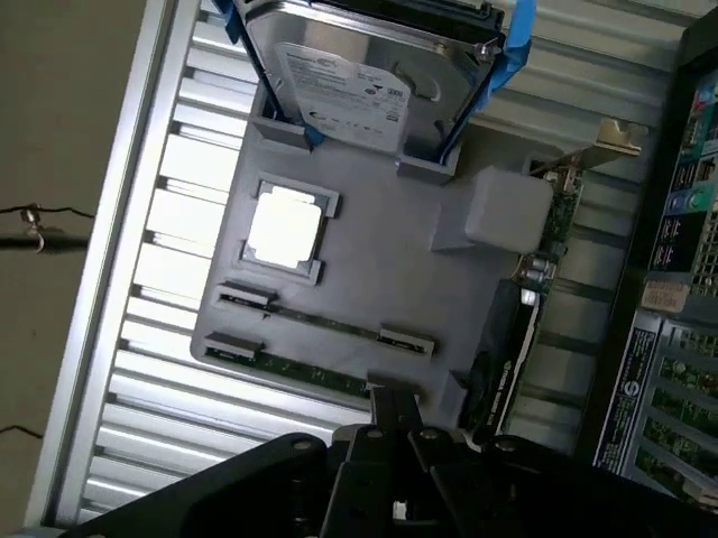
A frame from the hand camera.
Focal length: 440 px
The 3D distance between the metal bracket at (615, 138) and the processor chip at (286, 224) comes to 189 millimeters.
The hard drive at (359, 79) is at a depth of 196 millimeters.
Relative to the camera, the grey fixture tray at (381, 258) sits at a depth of 303 millimeters.
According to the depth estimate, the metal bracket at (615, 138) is 182 millimeters from the camera.
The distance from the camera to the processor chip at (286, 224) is 289 millimeters.
